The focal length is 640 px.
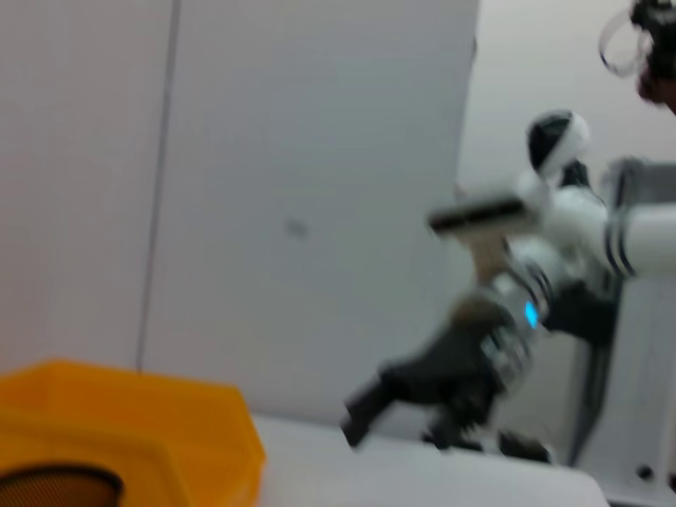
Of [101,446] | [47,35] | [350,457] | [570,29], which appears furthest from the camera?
[570,29]

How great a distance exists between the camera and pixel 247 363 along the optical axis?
873 mm

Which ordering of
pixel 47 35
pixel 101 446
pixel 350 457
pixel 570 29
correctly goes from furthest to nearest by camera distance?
pixel 570 29 > pixel 350 457 > pixel 47 35 > pixel 101 446

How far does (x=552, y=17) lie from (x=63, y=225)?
2.039m

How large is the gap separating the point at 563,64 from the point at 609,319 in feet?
2.972

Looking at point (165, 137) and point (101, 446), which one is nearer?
point (101, 446)

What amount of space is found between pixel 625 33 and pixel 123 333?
2.056 meters

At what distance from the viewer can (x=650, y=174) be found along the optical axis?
1.867 meters

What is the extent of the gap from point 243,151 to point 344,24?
0.688 feet

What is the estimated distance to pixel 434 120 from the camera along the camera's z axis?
830 mm

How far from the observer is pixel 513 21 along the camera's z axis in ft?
7.391

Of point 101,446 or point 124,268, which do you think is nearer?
point 101,446

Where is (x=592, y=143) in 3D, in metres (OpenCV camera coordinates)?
(0.906, -0.395, 2.255)

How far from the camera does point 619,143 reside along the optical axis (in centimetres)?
225.1

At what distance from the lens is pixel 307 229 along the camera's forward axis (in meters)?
0.857

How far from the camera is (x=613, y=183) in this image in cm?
197.8

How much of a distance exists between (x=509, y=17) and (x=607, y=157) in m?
0.597

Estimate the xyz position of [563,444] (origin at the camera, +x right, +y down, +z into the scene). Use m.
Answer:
(0.751, 0.607, 2.098)

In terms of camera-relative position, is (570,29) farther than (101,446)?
Yes

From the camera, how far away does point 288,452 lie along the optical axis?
740 millimetres

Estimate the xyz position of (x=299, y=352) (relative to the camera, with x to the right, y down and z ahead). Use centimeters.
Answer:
(-4.2, 12.9, 86.5)

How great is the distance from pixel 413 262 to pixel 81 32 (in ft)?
1.538

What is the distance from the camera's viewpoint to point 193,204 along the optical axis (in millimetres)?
872
